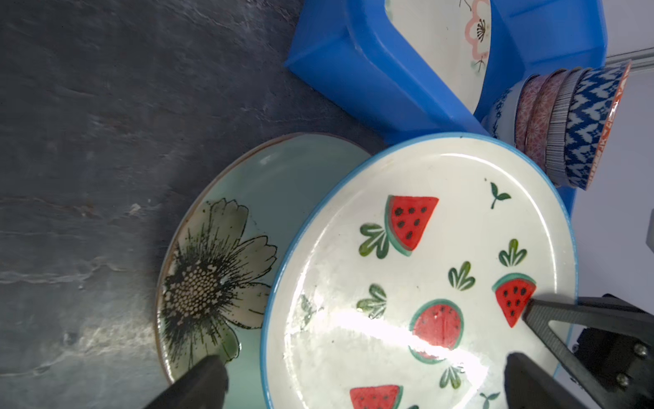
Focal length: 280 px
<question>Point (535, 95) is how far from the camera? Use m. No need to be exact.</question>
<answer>Around 0.26 m.</answer>
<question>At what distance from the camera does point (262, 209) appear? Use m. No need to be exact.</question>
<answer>Somewhere near 0.19 m.</answer>
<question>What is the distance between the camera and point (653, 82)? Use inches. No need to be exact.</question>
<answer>The camera is 22 in from point (653, 82).</answer>
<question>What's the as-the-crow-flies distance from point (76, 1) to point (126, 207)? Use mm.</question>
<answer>Best guess: 87 mm.</answer>
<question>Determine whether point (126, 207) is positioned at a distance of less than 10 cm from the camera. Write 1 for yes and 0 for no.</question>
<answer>0</answer>
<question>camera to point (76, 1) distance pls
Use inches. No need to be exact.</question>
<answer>It's 6 in away.</answer>
